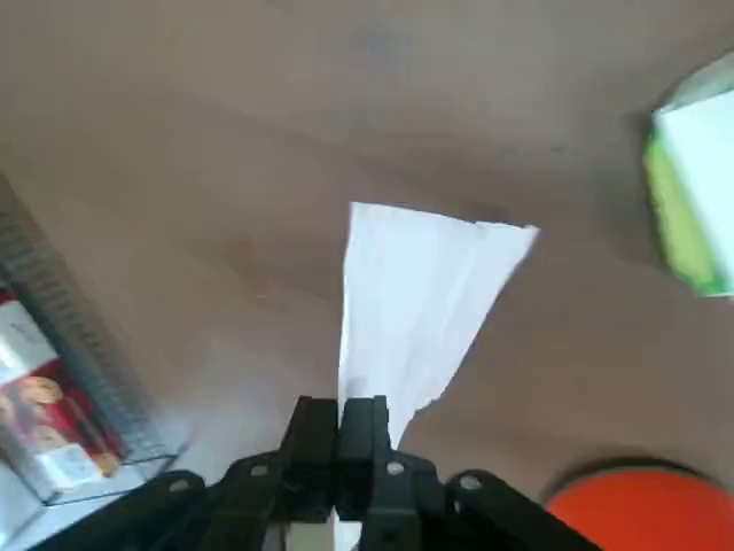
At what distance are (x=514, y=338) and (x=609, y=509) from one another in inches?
6.28

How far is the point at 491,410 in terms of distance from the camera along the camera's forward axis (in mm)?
414

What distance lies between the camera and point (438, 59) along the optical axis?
312 millimetres

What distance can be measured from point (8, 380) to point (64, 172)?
0.767 ft

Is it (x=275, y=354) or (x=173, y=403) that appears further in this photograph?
(x=173, y=403)

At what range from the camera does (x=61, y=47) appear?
0.370 m

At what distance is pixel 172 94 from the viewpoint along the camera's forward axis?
0.364 meters

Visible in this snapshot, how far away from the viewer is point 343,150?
352 mm

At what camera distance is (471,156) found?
0.333 metres

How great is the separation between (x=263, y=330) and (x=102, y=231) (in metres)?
0.186

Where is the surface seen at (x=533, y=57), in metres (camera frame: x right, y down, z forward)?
(0.111, -0.151, 0.299)

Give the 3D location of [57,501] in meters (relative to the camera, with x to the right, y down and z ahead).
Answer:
(-0.396, 0.279, 0.557)

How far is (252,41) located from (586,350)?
36.4cm

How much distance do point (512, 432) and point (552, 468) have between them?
0.056m

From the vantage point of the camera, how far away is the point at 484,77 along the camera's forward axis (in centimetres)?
31.1

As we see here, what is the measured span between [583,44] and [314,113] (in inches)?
7.62

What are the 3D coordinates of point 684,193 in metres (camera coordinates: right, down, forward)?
(0.200, -0.055, 0.281)

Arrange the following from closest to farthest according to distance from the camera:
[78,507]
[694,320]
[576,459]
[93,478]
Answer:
[694,320]
[576,459]
[93,478]
[78,507]

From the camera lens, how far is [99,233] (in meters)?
0.436

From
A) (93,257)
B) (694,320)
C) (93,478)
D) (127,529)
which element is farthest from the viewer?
(93,478)

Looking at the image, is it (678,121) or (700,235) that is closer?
(678,121)

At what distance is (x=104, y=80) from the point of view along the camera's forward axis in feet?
1.224
